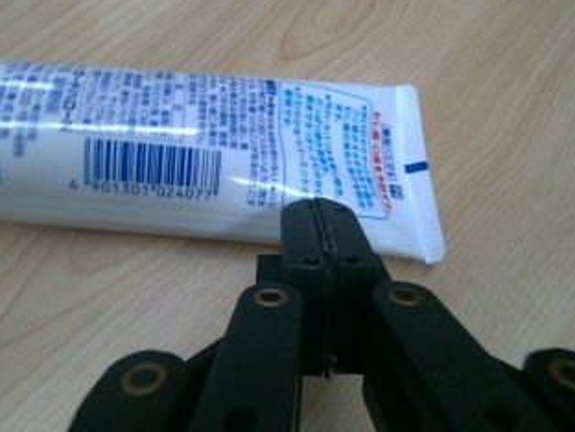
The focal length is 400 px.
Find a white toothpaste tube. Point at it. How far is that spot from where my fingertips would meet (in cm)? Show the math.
Where the fingertips would meet: pixel (305, 237), depth ~ 11.4 cm
White toothpaste tube: pixel (87, 146), depth ~ 10.2 cm
Ahead = object depth - fingertip depth = 10.2 - 11.4 = -1.2 cm
Right of the fingertips ~ -5.6 cm
Down from the fingertips ~ -2.4 cm
Distance = sqrt(ahead**2 + right**2 + down**2) = sqrt((-1.2)**2 + (-5.6)**2 + (-2.4)**2) = 6.2 cm
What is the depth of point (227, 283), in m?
0.115
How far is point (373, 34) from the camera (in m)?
0.152
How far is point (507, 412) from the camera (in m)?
0.047
